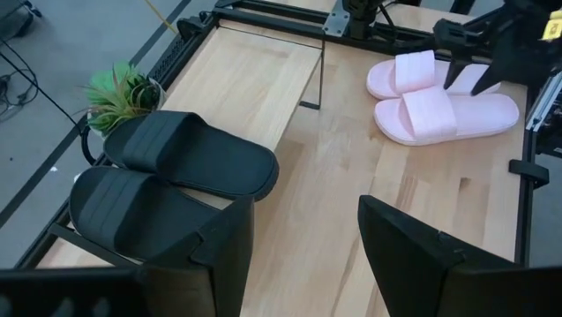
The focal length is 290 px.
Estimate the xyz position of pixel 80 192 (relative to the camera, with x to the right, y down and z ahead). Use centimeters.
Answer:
(-24.8, 4.2, 35.3)

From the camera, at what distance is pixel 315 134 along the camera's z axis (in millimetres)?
568

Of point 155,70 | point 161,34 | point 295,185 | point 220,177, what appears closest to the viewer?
point 220,177

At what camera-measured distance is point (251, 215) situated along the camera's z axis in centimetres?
9.3

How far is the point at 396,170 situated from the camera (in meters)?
0.52

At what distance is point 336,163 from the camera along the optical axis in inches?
21.02

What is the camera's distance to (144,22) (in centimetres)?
216.8

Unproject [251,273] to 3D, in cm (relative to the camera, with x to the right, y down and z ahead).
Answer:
(-4.7, 18.4, 45.7)

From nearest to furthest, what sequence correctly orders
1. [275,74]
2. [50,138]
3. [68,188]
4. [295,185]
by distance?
[275,74], [295,185], [68,188], [50,138]

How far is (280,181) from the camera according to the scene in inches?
20.76

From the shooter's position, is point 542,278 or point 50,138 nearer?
point 542,278

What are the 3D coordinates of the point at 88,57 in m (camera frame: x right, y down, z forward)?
(-1.381, -0.722, 2.047)

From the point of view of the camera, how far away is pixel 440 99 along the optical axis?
50.5 centimetres

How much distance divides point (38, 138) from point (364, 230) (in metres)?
2.25

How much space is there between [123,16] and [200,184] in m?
2.48

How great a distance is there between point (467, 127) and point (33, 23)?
3.07 meters

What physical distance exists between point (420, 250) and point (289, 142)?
19.70 inches

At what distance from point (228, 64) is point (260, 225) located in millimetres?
274

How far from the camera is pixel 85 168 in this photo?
1.63 metres

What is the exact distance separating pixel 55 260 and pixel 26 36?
8.446ft

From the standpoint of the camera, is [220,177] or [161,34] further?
[161,34]

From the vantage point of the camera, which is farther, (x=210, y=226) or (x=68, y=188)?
(x=68, y=188)

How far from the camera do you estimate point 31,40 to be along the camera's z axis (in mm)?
2185
